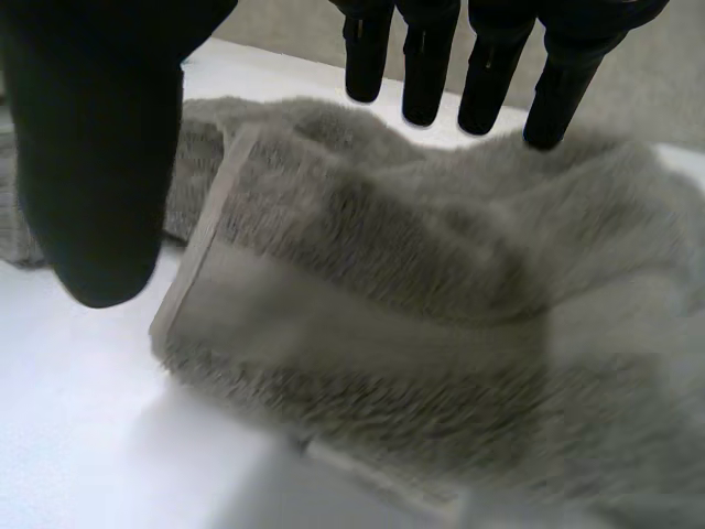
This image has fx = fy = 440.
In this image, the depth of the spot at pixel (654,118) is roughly 57 cm.
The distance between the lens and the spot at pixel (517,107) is 64 cm.
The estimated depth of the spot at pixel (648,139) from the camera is 58 cm.
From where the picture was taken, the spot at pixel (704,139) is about 55 cm away.
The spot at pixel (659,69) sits 54 cm from the camera.
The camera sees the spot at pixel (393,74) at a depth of 70 cm.
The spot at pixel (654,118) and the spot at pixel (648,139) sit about 3 cm from each other.
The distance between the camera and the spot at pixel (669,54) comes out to 53 cm.
